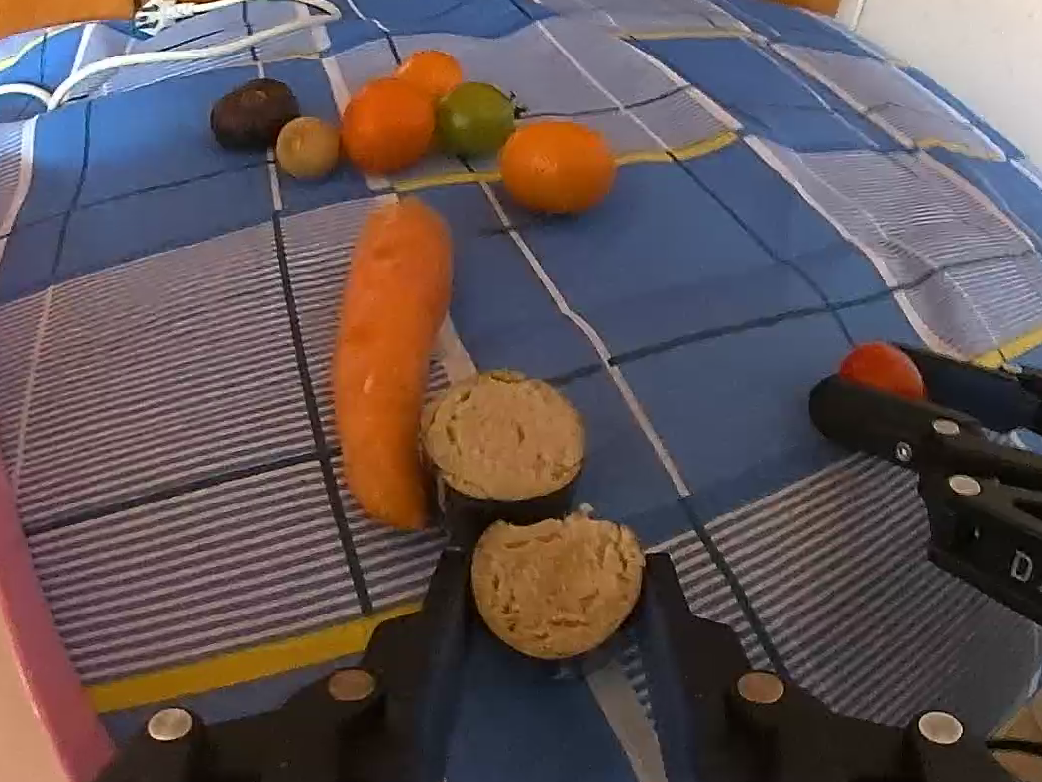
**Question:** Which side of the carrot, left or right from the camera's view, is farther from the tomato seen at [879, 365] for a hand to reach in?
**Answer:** left

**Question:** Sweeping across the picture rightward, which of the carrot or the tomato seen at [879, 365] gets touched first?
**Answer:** the carrot

